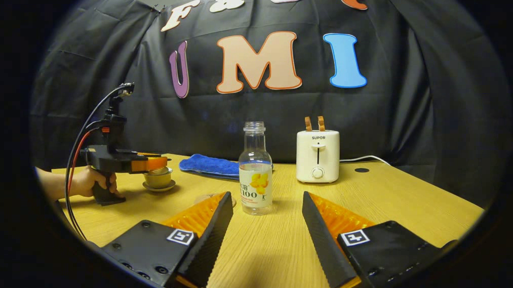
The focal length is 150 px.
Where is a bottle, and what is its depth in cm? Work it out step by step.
Location: (254, 161)
Opposite edges: (239, 168), (272, 168)
Size in pixels = 272 - 239 = 33 px
Physical size ≈ 5.8 cm
Depth = focal length * physical size / size in pixels = 150 * 5.8 / 33 = 26.4 cm
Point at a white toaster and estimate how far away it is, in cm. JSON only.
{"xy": [317, 143], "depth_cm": 40.8}
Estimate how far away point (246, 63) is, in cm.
58.2
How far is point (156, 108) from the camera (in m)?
0.641
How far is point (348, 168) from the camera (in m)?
0.525
